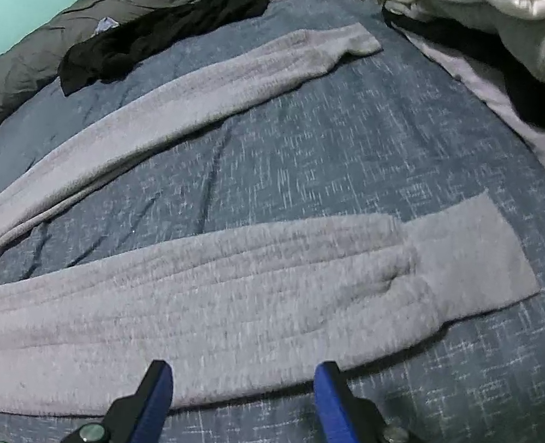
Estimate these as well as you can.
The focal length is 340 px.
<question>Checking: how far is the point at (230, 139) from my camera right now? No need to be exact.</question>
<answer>Approx. 37 cm.</answer>
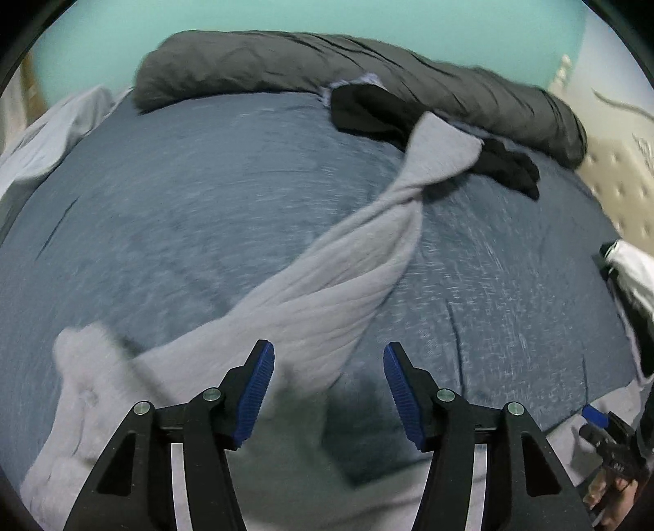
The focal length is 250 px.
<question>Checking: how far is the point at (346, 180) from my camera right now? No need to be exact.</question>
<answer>Approx. 36 cm.</answer>
